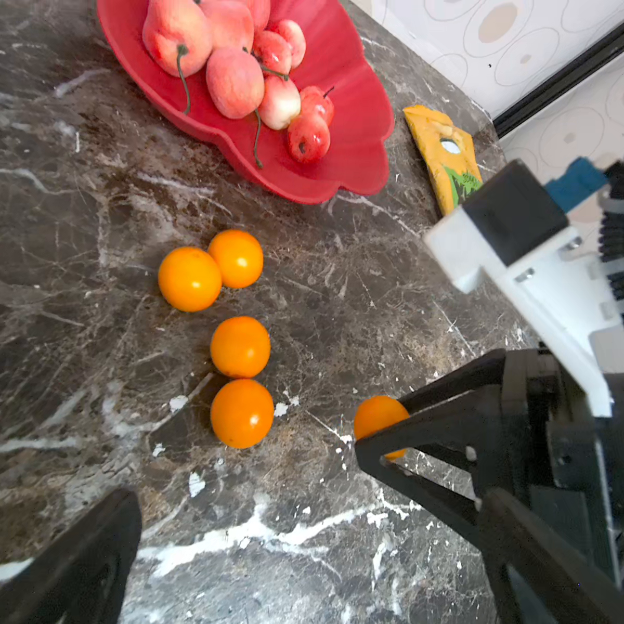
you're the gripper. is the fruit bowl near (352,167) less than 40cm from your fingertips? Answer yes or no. Yes
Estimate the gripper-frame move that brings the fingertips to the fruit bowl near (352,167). Right 3.7cm, up 5.6cm, forward 24.9cm
